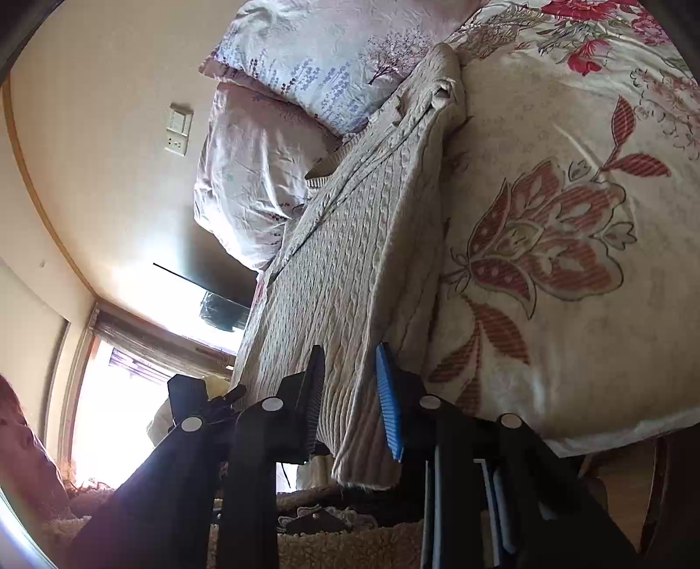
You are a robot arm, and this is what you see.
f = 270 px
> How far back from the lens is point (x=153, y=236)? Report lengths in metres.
The camera is 1.05 m from point (x=153, y=236).
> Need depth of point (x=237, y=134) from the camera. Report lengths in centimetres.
The depth is 47 cm.
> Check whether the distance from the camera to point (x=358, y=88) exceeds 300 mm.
yes
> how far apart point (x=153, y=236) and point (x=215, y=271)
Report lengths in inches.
~15 in
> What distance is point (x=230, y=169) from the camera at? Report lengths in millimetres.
Around 536 mm.
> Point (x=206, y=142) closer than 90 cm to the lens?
yes
